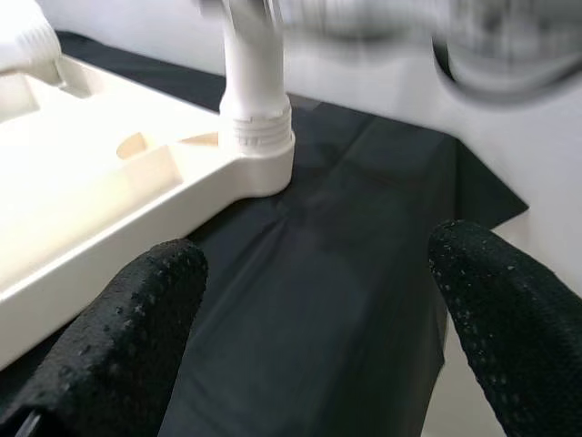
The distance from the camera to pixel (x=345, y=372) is 21.3 centimeters.
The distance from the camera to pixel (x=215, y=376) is 20.7 centimeters.
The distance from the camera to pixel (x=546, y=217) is 40.7 centimeters.
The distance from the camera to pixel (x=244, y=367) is 21.3 centimeters.
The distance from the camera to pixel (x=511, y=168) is 40.1 centimeters.
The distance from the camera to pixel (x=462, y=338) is 8.0 centimeters.
